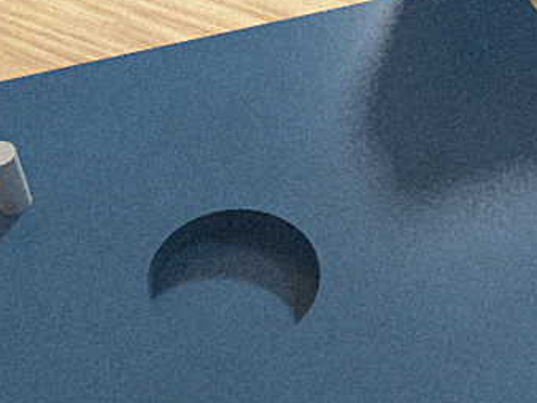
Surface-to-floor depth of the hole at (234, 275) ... 1 centimeter
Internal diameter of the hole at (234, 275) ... 5 centimeters
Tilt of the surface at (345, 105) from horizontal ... 0 degrees
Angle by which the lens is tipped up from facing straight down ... 40 degrees
